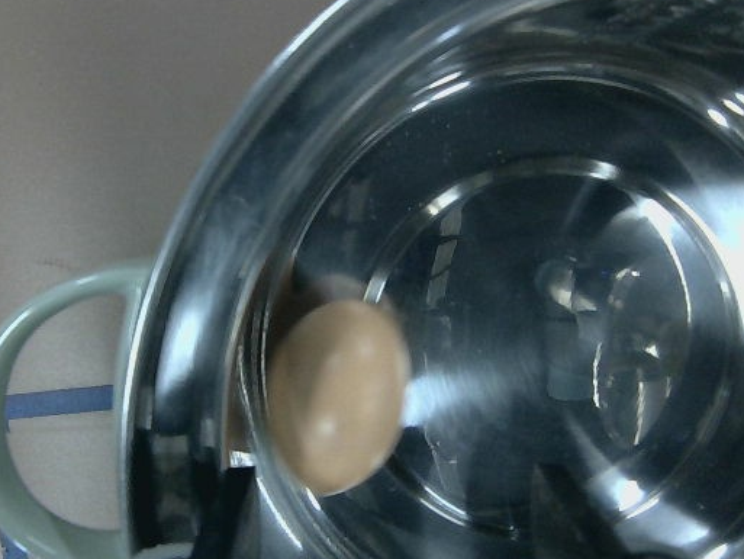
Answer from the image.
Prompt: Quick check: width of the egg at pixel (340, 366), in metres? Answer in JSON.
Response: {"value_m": 0.040}

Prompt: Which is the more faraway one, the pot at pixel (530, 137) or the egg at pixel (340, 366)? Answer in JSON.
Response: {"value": "pot"}

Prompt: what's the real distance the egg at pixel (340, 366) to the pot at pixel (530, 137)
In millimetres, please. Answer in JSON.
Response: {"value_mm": 101}

